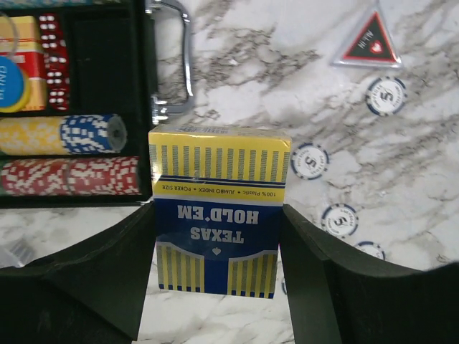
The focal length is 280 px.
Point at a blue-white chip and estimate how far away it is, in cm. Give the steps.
Position in the image: (386, 96)
Edge pixels: (366, 96), (407, 96)
Span in pixels = 407 − 366 = 41 px
Real span ≈ 4.2 cm
Distance from the camera = focal length × real span / span in pixels = 280 × 4.2 / 41 = 28.7 cm
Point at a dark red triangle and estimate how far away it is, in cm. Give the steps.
Position in the image: (371, 46)
Edge pixels: (369, 60), (370, 17)
Span in pixels = √((370 − 369)² + (60 − 17)²) = 43 px
Real span ≈ 4.1 cm
Distance from the camera = focal length × real span / span in pixels = 280 × 4.1 / 43 = 26.7 cm
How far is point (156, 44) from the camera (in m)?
0.295
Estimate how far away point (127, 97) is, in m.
0.286
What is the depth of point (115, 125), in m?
0.281
